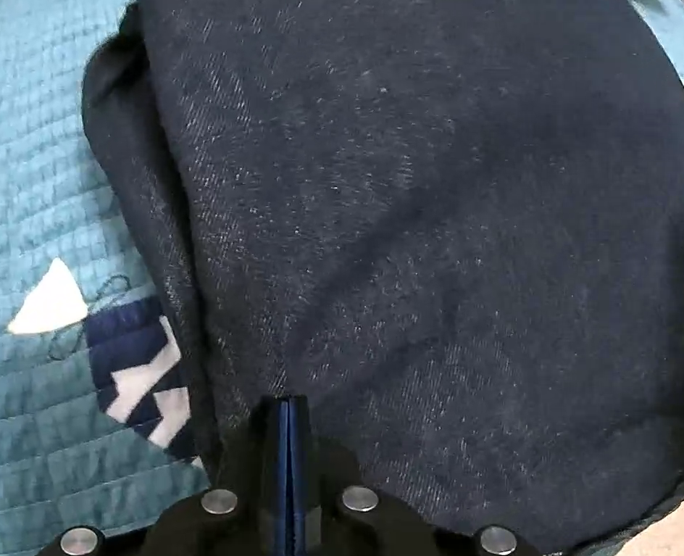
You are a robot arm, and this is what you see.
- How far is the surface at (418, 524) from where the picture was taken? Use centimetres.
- 7.0 cm
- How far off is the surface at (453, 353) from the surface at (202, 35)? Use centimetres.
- 12.0 cm
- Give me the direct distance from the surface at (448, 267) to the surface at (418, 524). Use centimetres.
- 8.0 cm
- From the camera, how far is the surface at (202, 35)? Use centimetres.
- 11.3 cm
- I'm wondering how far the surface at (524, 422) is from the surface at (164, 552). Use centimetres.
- 11.5 cm
